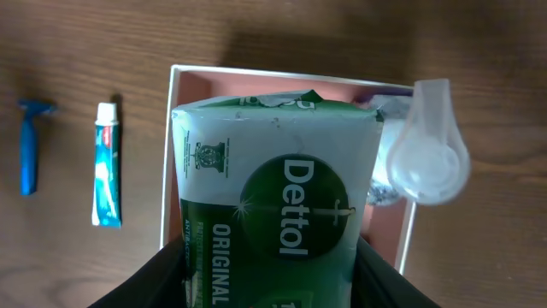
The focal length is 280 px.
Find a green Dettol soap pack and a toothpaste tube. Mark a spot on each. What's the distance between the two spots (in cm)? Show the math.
Green Dettol soap pack: at (276, 151), depth ≈ 6.4 cm
Toothpaste tube: at (105, 216), depth ≈ 32.1 cm
Difference across the image ≈ 20.8 cm
Depth difference = 32.1 - 6.4 = 25.7 cm
Straight-line distance = sqrt(difference across the image^2 + depth difference^2) = sqrt(20.8^2 + 25.7^2) = 33.1 cm
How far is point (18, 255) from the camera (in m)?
0.352
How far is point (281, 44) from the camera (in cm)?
28.5
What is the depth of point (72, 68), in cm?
31.3
